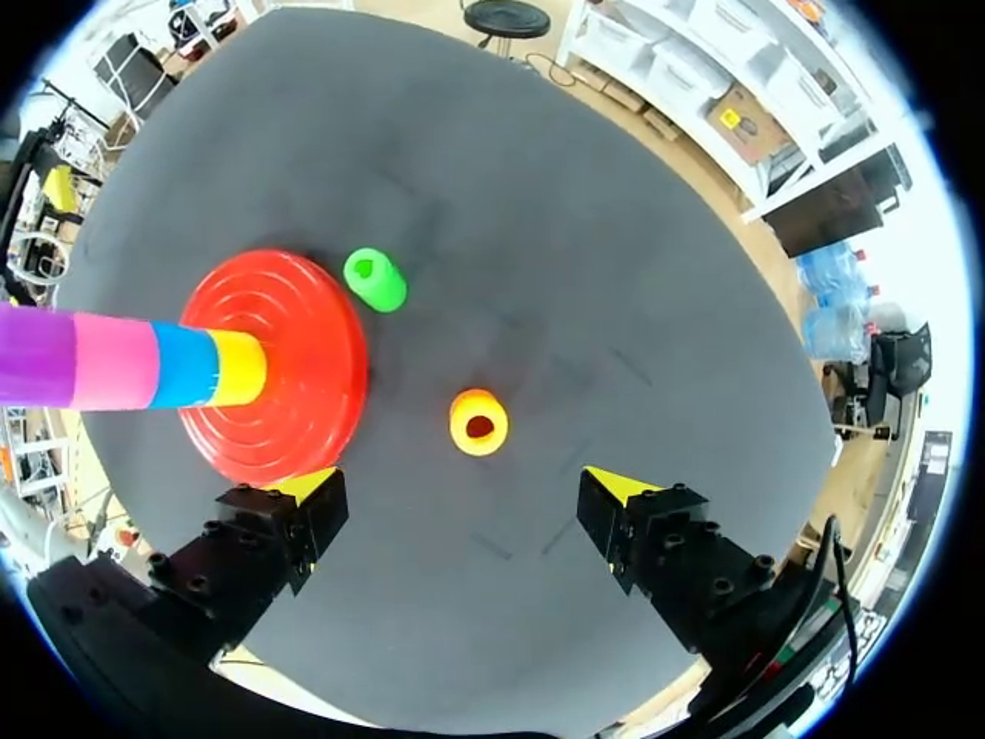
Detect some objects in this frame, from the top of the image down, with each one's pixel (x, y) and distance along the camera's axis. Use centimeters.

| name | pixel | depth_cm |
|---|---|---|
| cardboard box | [665, 128] | 92.6 |
| green cylinder | [368, 273] | 16.1 |
| red plastic stacking toy | [310, 331] | 18.2 |
| orange cylinder | [477, 421] | 15.9 |

